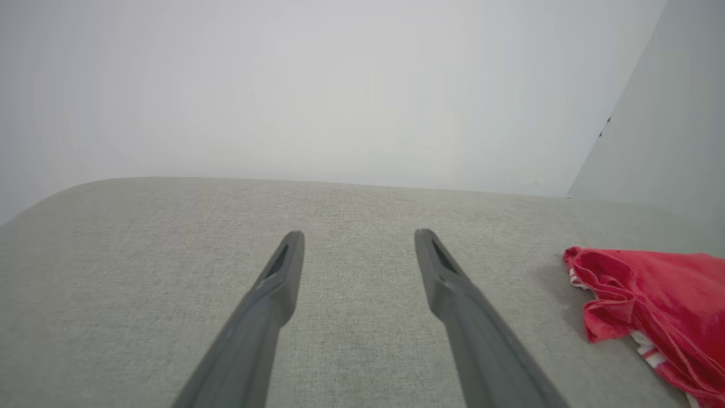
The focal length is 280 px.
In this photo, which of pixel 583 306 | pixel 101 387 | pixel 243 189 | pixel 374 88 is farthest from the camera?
pixel 374 88

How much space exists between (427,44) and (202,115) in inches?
17.19

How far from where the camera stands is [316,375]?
7.10 inches

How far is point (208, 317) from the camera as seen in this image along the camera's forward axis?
21.0 centimetres

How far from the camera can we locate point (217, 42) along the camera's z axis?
1.515 ft

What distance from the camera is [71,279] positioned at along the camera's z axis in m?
0.232

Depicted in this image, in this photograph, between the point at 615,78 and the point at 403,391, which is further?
the point at 615,78

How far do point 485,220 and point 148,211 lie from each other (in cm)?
42.1

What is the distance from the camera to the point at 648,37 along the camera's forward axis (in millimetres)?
555

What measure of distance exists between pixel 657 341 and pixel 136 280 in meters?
0.427

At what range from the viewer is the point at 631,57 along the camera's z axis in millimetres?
574

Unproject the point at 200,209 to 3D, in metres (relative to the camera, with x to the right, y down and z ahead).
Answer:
(-0.194, 0.018, 0.338)

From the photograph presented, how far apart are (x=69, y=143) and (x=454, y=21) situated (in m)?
0.748

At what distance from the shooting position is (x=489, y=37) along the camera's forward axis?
51.3 cm

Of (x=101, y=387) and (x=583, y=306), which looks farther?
(x=583, y=306)

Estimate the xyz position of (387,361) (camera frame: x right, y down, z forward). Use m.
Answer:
(0.019, 0.116, 0.192)

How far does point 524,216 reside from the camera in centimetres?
39.0
